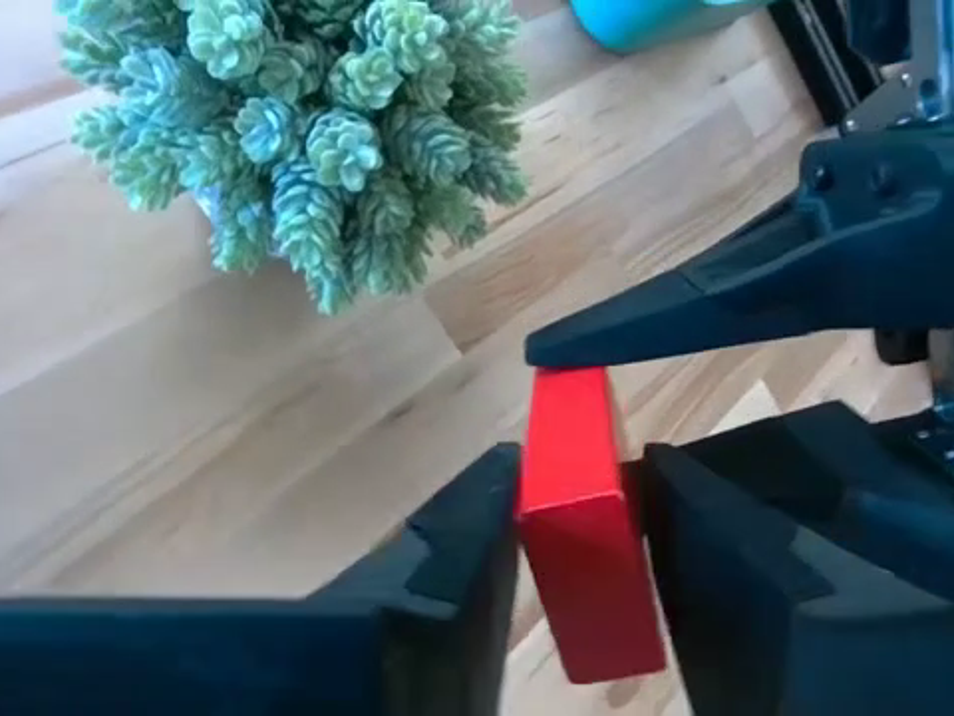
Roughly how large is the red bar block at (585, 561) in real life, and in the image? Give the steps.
True span ≈ 5.6 cm
Endpoints: (544, 371), (611, 678)
Span in the image = sqrt((611 - 544)^2 + (678 - 371)^2) = 314 px
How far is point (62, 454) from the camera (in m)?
0.24
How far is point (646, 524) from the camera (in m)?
0.10
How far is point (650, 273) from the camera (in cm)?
40.0
